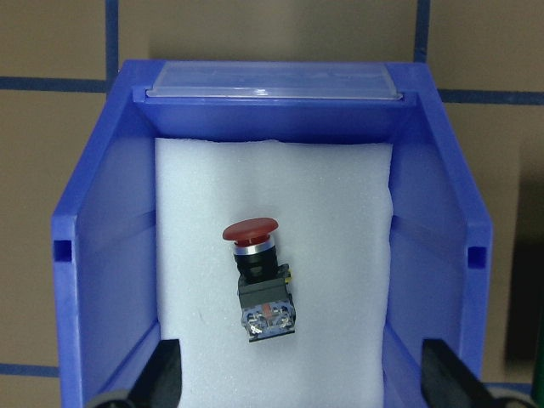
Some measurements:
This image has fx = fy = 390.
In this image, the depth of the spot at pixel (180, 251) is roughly 0.28 metres.
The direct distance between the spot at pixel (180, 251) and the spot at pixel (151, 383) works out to 0.17 metres.
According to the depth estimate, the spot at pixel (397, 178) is 0.27 metres from the camera.
